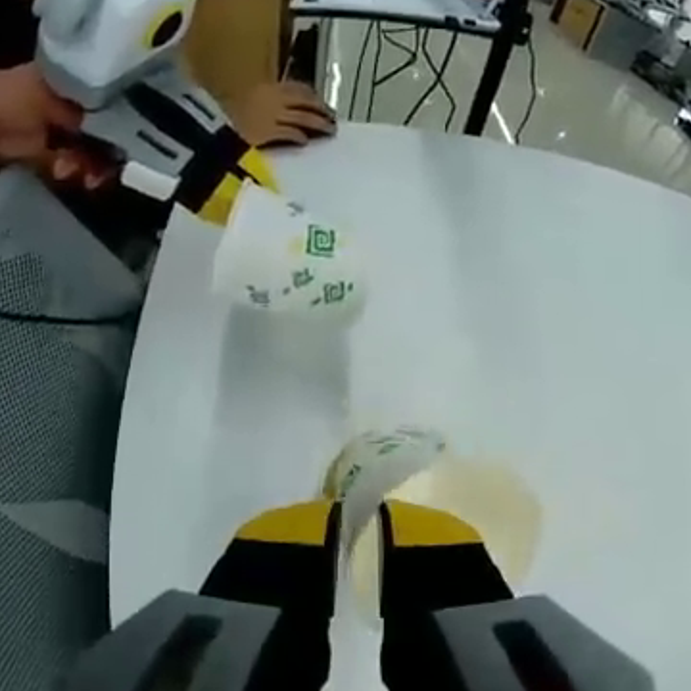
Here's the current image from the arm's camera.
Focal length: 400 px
gripper opening for the paper cup at (283, 260) = 5 centimetres
the paper cup at (283, 260) depth value = 19 centimetres
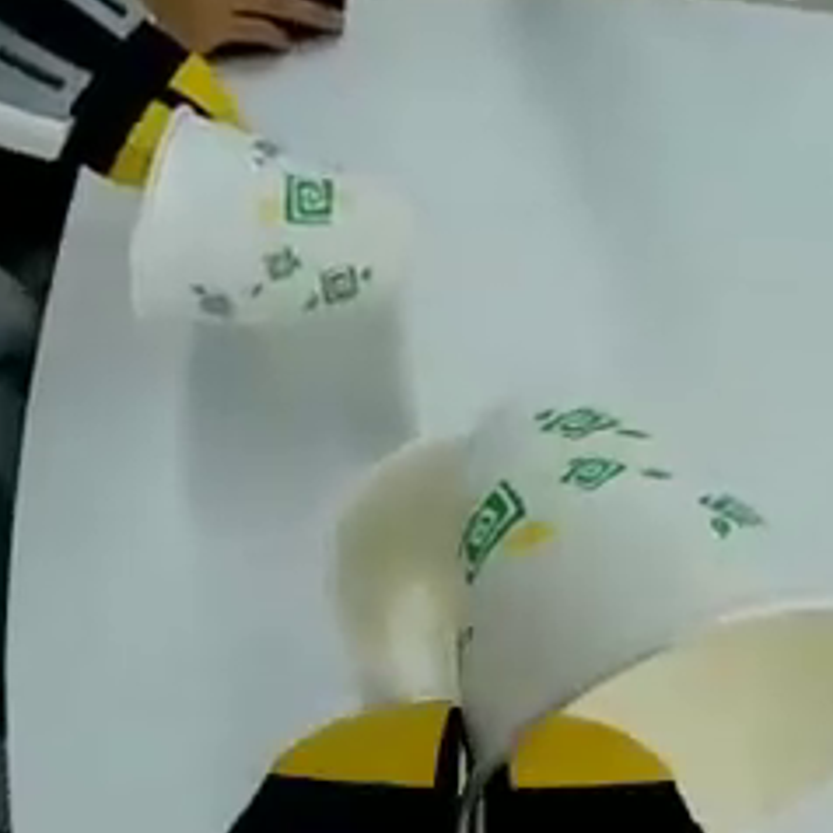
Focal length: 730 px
the paper cup at (257, 236) depth value = 21 centimetres
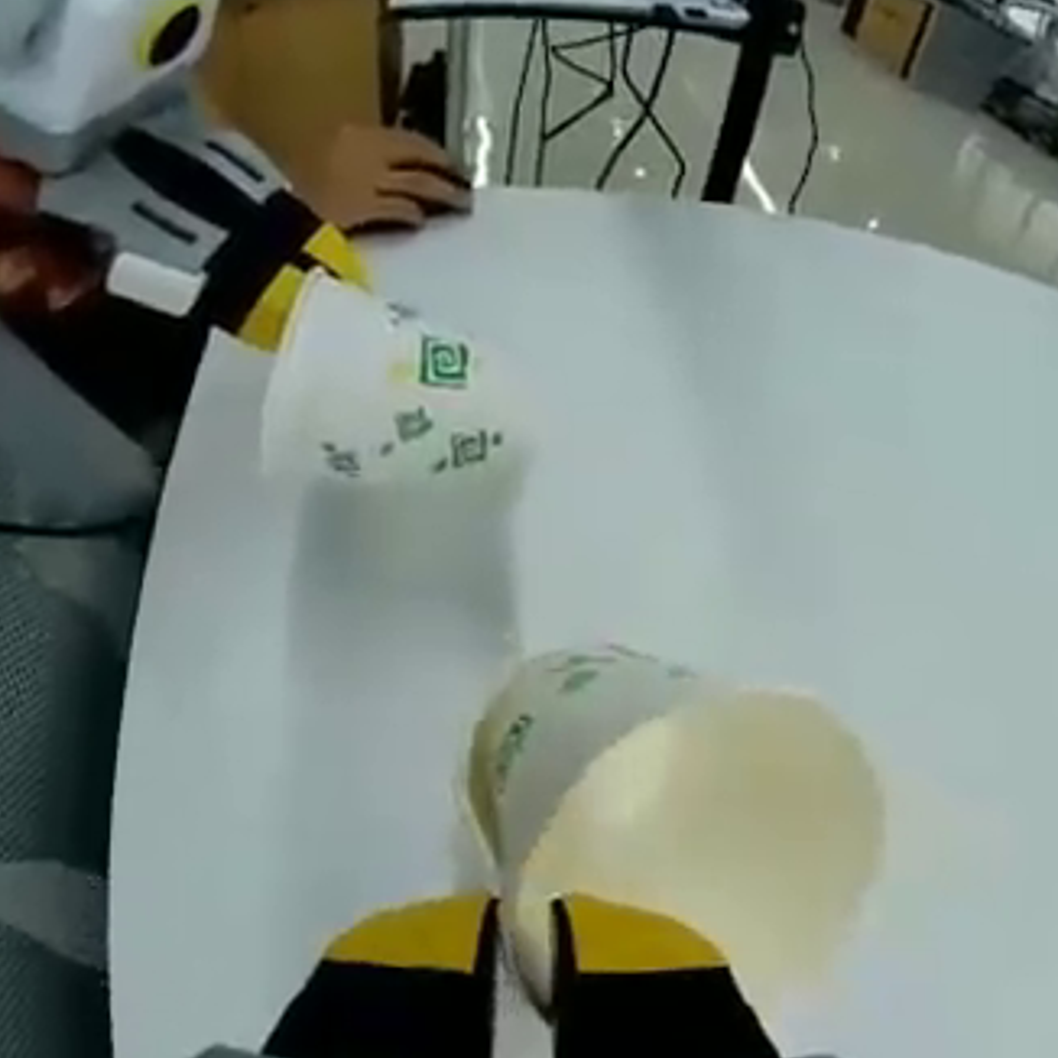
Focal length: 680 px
the white paper cup at (381, 397) depth value = 19 centimetres
